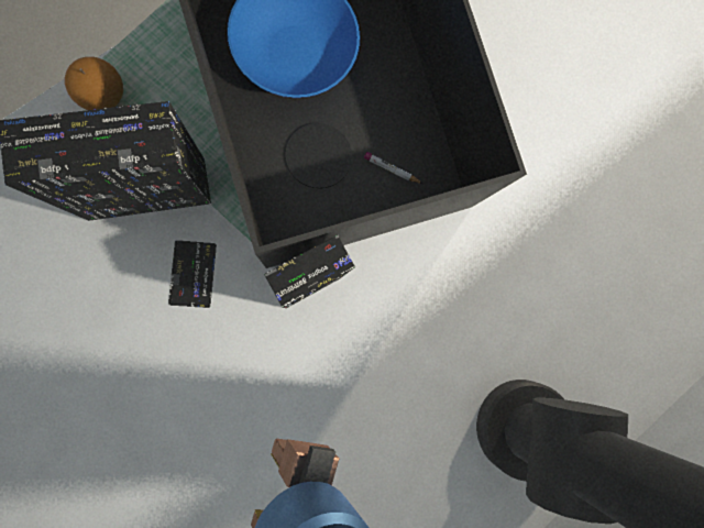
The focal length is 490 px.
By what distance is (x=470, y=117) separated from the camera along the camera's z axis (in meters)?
0.61

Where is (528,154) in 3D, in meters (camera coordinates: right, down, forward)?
(0.256, -0.159, 0.716)

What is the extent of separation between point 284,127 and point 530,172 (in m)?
0.36

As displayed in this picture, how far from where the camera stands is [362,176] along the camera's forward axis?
0.68 meters

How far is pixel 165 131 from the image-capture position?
0.48 meters

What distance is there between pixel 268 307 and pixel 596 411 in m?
0.40

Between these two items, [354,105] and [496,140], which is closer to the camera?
[496,140]

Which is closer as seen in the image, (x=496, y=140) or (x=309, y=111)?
(x=496, y=140)

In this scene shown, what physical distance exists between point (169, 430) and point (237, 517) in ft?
0.46

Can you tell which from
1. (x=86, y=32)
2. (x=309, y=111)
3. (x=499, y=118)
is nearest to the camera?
(x=499, y=118)

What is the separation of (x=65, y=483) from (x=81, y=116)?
17.52 inches

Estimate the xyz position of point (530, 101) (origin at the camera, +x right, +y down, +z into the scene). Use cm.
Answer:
(26.2, -23.8, 72.5)

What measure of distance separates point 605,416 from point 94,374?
1.955ft

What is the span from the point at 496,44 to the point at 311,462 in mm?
664

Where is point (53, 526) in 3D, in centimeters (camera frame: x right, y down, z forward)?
(-36.5, 32.0, 60.3)

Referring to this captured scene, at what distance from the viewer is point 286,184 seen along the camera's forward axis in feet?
2.20

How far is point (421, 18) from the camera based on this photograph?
2.169 feet

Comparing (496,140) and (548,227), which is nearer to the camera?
(496,140)

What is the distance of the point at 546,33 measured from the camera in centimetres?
73.8

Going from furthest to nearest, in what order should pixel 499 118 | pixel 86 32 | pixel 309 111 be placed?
pixel 86 32
pixel 309 111
pixel 499 118

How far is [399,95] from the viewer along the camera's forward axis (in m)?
0.70

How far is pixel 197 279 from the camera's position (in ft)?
2.13

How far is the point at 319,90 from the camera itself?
643 mm
